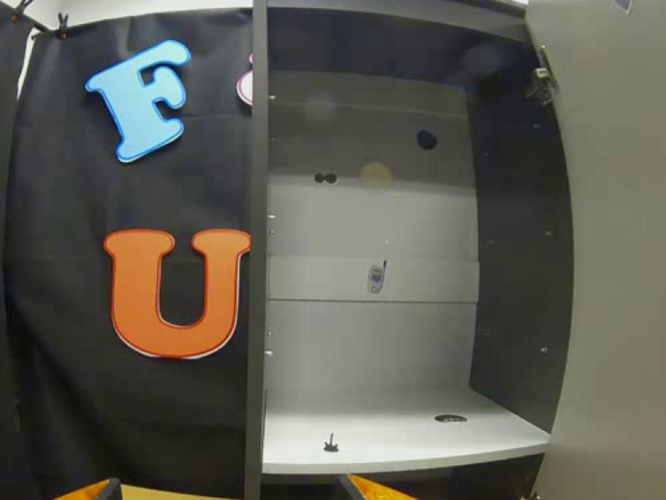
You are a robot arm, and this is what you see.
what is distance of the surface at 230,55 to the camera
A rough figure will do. Approximately 88 centimetres
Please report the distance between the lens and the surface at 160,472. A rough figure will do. Approximately 73 centimetres
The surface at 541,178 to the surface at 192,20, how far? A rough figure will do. Approximately 88 centimetres
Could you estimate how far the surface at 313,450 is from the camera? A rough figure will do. Approximately 39 centimetres
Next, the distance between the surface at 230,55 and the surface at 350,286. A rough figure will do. Approximately 68 centimetres
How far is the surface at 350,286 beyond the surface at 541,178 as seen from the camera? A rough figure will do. Approximately 14 centimetres
